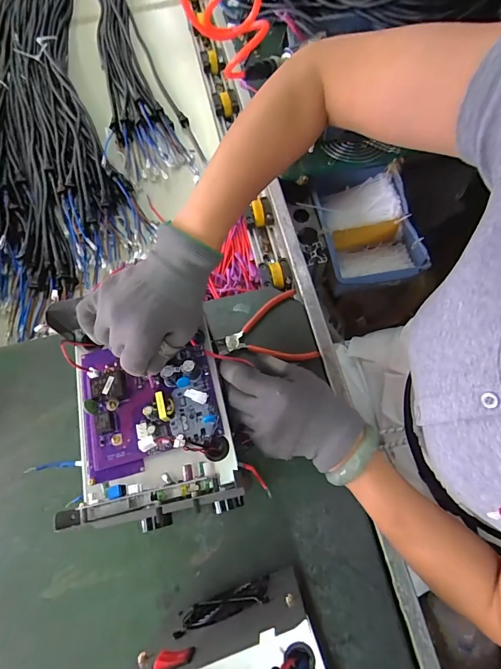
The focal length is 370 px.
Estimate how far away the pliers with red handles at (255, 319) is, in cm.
54.6
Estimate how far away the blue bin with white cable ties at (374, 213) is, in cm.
68.6
